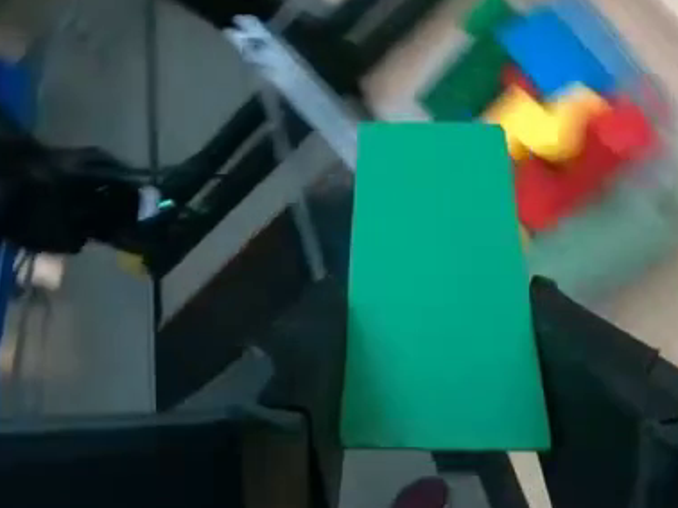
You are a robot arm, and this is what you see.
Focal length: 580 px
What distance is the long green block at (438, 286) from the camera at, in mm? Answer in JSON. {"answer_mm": 92}
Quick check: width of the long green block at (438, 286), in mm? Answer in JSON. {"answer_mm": 28}
